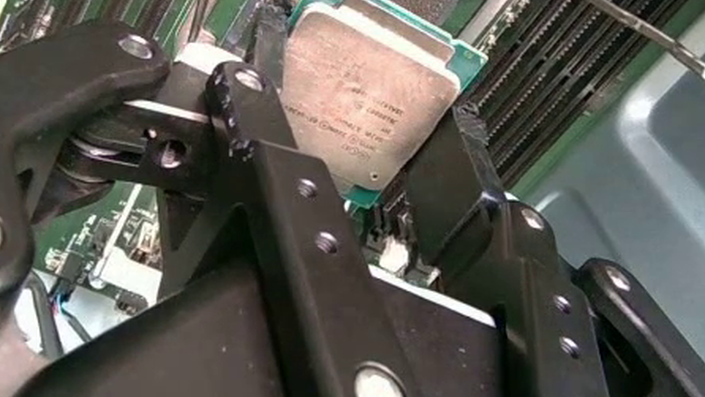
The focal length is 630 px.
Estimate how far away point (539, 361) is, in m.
0.08
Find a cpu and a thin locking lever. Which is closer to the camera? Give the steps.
Cpu: at (377, 83), depth ≈ 14.3 cm
Thin locking lever: at (622, 19), depth ≈ 17.2 cm
Comparison: 14.3 < 17.2
Answer: cpu
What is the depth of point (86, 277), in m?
0.23
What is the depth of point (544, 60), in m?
0.19
